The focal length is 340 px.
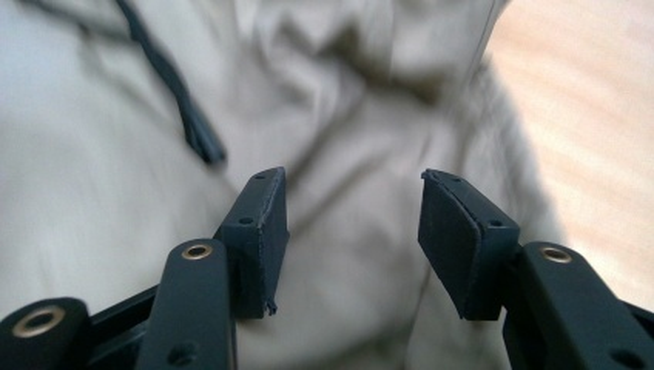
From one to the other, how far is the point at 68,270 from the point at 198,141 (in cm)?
6.2

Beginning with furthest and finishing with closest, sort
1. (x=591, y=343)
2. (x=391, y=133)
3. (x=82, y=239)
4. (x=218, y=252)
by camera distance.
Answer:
(x=391, y=133), (x=82, y=239), (x=218, y=252), (x=591, y=343)

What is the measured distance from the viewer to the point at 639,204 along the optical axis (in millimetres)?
145

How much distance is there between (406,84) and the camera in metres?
0.16

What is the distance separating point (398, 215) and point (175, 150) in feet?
0.30

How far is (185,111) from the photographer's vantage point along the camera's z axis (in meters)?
0.14

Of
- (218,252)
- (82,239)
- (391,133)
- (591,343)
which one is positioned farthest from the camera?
(391,133)

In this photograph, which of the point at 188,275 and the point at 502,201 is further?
the point at 502,201

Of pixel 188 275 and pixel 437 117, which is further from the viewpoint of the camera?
pixel 437 117

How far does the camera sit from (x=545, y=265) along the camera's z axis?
0.208 ft

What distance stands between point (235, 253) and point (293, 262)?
0.118 feet

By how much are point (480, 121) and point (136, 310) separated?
0.15 metres

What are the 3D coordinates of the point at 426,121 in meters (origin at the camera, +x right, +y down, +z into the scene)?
(0.046, -0.029, 0.154)

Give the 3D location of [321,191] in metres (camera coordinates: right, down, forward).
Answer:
(-0.002, 0.003, 0.125)

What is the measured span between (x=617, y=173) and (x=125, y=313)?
19.4 centimetres

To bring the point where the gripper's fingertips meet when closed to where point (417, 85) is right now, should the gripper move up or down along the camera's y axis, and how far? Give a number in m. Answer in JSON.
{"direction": "up", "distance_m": 0.054}

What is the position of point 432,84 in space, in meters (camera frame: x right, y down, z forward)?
(0.051, -0.048, 0.161)

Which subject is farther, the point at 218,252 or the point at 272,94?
the point at 272,94

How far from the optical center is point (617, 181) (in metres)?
0.15

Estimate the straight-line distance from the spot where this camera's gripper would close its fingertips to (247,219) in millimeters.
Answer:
46

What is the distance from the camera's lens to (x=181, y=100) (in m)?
0.15

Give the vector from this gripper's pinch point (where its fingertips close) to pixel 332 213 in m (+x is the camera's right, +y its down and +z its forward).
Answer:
(-0.007, 0.004, 0.007)

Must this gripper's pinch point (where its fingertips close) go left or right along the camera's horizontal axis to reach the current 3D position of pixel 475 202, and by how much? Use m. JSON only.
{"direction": "right", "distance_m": 0.027}

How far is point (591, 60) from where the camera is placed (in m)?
0.18

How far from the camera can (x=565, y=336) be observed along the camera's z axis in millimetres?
49

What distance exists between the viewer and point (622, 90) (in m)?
0.18
